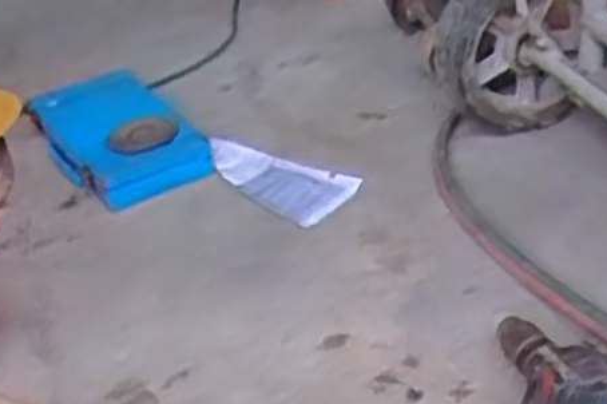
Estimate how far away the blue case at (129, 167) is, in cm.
140.4
